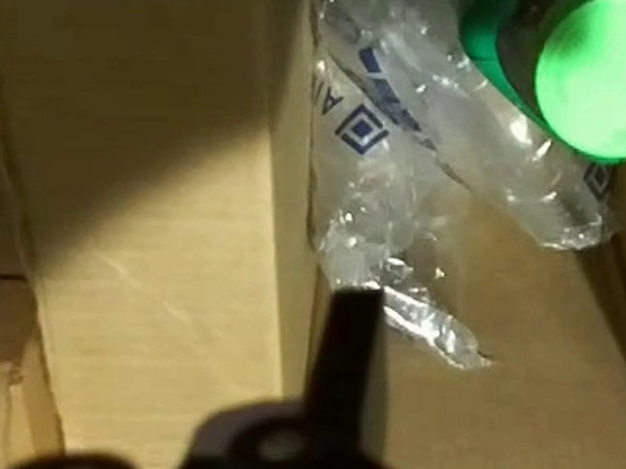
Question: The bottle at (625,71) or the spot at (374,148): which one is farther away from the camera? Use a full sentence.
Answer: From the camera's viewpoint, the farther of the bottle at (625,71) and the spot at (374,148) is the spot at (374,148).

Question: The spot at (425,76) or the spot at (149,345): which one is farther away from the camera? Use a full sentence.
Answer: From the camera's viewpoint, the farther of the spot at (425,76) and the spot at (149,345) is the spot at (425,76).

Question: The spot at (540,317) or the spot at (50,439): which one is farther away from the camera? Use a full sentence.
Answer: From the camera's viewpoint, the farther of the spot at (540,317) and the spot at (50,439) is the spot at (540,317).

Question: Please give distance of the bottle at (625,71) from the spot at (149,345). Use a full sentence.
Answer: distance from the bottle at (625,71) to the spot at (149,345) is roughly 196 millimetres

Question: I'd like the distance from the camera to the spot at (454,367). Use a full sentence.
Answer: Looking through the camera, the spot at (454,367) is about 493 millimetres away.

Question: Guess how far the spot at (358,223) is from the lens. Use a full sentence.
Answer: The picture puts the spot at (358,223) at a depth of 493 millimetres.

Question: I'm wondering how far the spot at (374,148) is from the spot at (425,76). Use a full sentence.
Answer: The distance from the spot at (425,76) to the spot at (374,148) is 39 millimetres.

